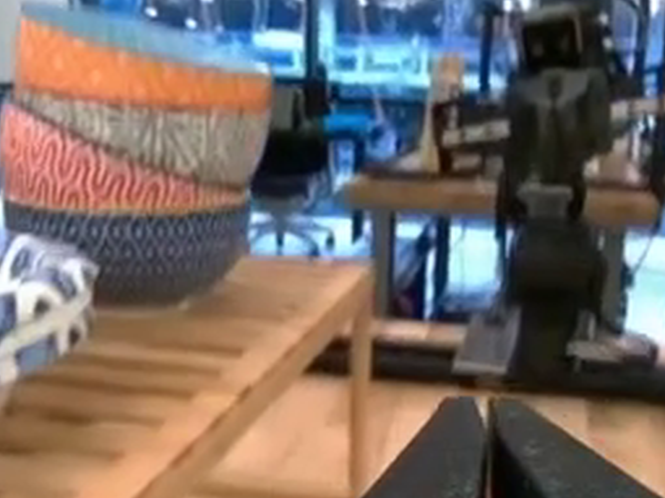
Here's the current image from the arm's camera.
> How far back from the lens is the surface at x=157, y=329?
15.8 inches
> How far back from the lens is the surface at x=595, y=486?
3.0 inches
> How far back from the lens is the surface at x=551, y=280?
29.1 inches
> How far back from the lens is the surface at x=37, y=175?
15.3 inches
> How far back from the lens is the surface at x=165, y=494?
10.4 inches
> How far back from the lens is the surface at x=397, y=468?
3.2 inches
